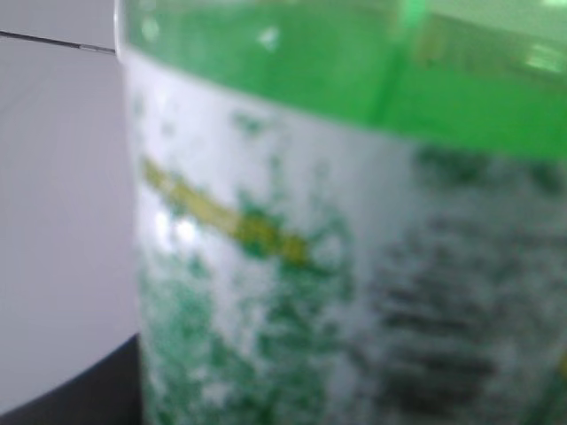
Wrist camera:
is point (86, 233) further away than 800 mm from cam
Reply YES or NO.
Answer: NO
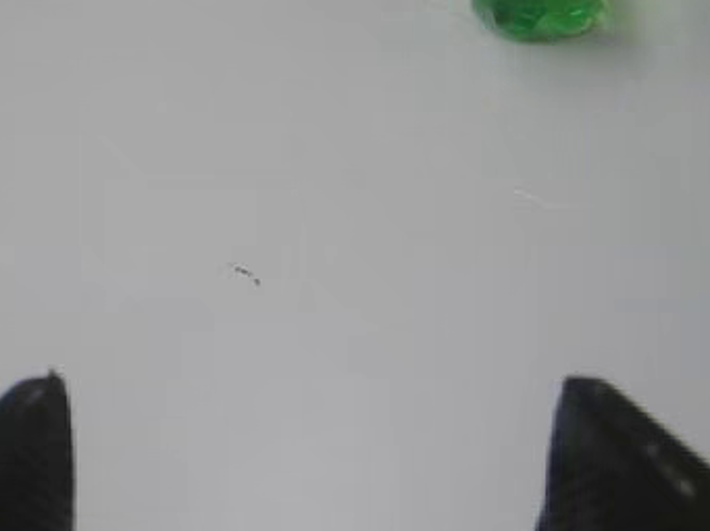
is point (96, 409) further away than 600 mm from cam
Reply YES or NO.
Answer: NO
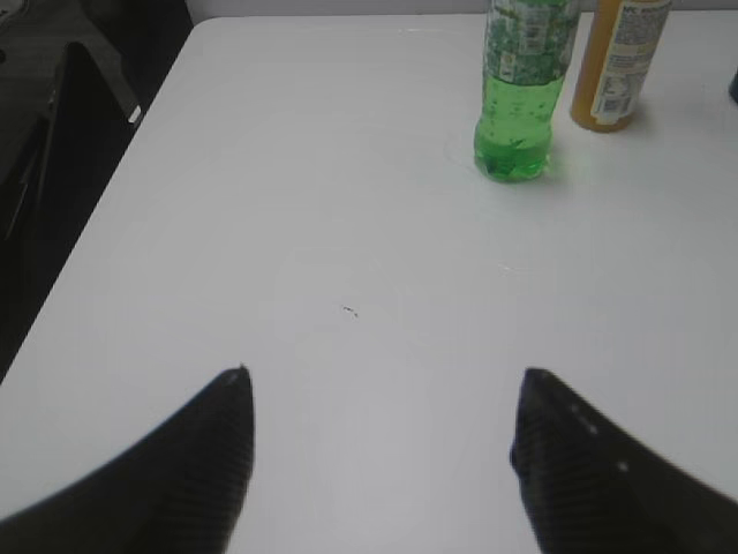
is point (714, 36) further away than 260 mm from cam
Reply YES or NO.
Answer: YES
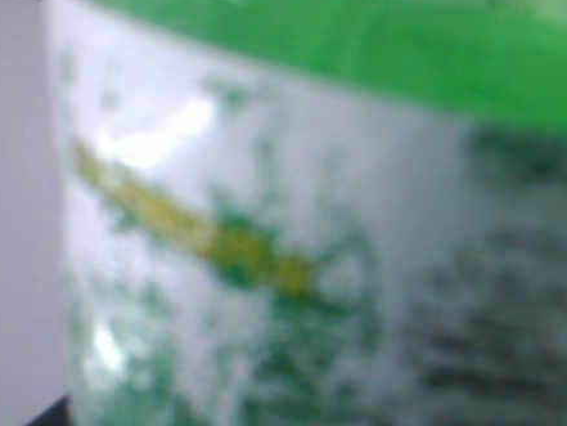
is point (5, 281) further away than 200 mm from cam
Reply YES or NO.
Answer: YES
